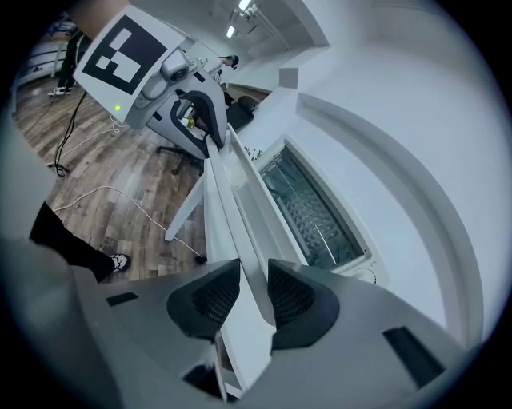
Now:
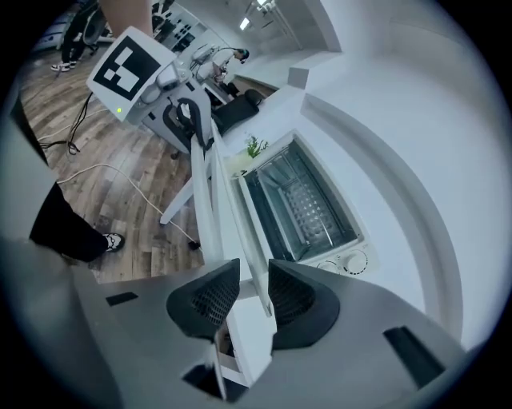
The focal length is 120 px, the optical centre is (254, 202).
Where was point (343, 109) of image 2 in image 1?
[338, 104]
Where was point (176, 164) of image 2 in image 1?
[177, 180]
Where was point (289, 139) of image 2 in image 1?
[280, 146]
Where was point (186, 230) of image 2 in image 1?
[192, 245]
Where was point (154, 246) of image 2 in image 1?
[160, 264]
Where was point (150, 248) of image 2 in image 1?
[156, 266]
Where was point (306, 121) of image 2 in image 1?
[301, 121]
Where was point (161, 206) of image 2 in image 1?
[164, 223]
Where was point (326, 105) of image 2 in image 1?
[319, 102]
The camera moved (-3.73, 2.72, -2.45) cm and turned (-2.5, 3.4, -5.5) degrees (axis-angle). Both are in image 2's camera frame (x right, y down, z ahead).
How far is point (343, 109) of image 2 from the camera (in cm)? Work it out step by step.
Match in image 1: (338, 104)
Lens distortion: too large to triangulate
Estimated depth ≈ 61.2 cm
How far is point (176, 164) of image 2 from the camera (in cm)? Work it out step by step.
Match in image 1: (177, 180)
Lens distortion: too large to triangulate
Estimated depth ≈ 115.5 cm
